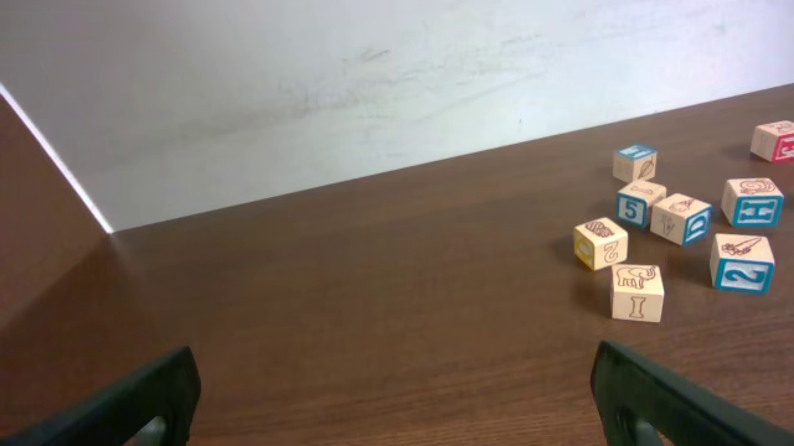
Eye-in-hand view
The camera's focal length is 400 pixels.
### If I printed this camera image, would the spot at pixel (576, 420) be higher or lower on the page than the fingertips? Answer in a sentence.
The spot at pixel (576, 420) is lower in the camera image.

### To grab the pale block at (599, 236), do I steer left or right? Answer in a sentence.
Relative to the gripper, the pale block at (599, 236) is on the right.

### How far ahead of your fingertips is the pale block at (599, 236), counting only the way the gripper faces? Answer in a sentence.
The along-axis distance from the fingertips to the pale block at (599, 236) works out to 22.2cm.

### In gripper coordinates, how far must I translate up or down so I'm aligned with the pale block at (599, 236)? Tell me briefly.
You'd move 8.2cm down.

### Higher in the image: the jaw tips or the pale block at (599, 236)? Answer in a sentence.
In the image, the pale block at (599, 236) appears higher than the jaw tips.

